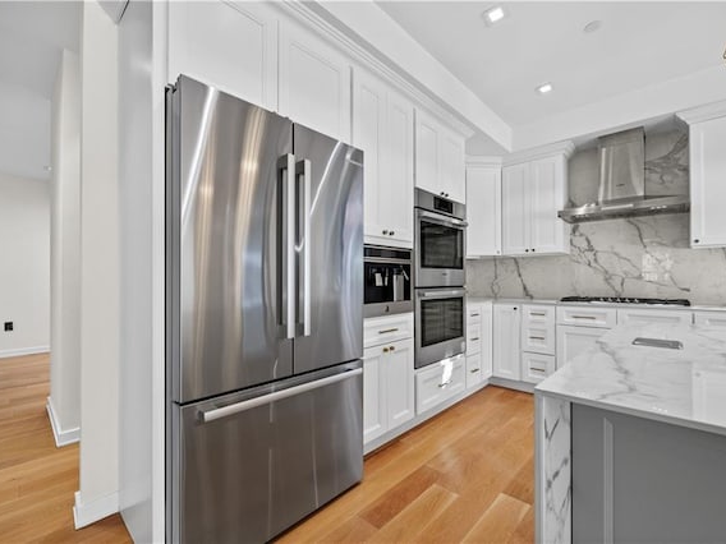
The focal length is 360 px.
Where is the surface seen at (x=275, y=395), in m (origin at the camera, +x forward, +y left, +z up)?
(1.56, 0.37, -0.53)

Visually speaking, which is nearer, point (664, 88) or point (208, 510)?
point (208, 510)

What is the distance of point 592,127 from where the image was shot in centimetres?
334

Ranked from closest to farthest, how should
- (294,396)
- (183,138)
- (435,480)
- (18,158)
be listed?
(183,138) < (294,396) < (435,480) < (18,158)

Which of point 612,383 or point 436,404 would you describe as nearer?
point 612,383

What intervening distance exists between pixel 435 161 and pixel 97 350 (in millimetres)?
2576

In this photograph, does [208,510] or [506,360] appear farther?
[506,360]

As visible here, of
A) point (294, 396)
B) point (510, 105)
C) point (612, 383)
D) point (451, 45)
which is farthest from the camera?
point (510, 105)

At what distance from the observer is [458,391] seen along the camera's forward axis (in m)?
3.18

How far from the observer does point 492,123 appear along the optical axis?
3515mm

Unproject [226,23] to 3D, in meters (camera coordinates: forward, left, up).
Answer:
(1.60, 0.59, 1.08)

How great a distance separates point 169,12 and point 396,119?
149 cm

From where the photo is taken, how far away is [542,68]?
2.83 metres

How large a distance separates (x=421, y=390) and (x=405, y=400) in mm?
205

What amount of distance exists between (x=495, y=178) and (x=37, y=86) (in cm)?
434

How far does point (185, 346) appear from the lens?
1327 millimetres

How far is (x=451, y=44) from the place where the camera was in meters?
2.56

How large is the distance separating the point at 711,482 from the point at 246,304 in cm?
152

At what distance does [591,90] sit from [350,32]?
93.7 inches

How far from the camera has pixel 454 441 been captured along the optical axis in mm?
2535

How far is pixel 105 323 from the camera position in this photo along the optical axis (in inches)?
77.9

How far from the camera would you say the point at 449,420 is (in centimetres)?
291

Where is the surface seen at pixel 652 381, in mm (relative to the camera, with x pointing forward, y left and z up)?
(939, -790, -298)
